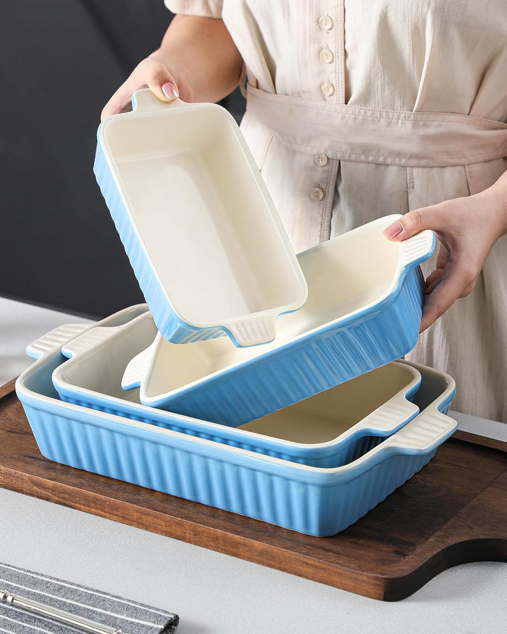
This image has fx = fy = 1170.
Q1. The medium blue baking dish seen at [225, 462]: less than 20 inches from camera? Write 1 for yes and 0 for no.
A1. 0

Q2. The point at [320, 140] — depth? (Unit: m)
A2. Looks like 1.329 meters.

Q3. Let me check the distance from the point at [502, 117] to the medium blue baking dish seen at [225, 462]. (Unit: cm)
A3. Looks like 56.6 centimeters.

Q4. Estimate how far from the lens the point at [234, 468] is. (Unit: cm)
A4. The depth is 98.3 centimeters.

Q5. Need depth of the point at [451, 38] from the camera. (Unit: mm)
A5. 1209 millimeters or so.

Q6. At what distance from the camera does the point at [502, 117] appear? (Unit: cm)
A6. 131.3 centimeters from the camera.

